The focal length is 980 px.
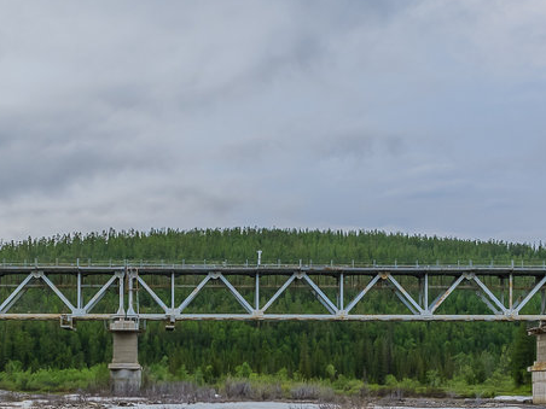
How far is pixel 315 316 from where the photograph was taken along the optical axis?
76.6 metres

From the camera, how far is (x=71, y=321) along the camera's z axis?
78.3 metres

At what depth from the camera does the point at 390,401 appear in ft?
222

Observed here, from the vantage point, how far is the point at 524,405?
6599 centimetres

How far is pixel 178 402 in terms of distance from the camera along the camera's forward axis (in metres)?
52.0

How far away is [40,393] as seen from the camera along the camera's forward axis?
71.0m

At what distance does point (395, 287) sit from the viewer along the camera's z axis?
78194 millimetres

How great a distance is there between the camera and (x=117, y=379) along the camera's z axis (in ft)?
248

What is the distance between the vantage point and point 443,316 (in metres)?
75.2
